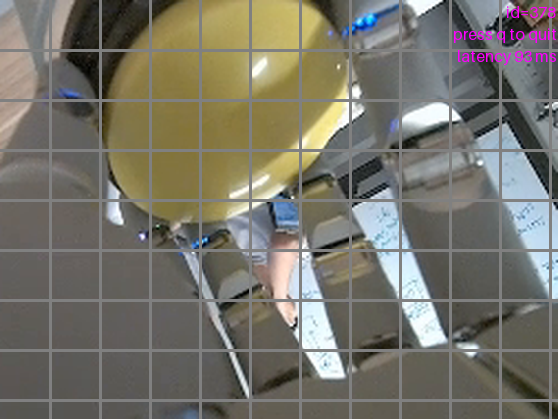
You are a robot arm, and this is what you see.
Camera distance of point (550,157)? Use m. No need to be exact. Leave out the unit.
2.0
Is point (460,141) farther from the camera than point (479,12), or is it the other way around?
point (479,12)
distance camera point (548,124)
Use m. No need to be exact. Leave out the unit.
2.0
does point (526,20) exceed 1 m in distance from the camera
Yes
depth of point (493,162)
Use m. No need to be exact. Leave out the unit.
2.0
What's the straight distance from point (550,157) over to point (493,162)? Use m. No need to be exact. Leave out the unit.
0.2
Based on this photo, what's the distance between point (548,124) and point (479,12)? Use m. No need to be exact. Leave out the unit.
0.4
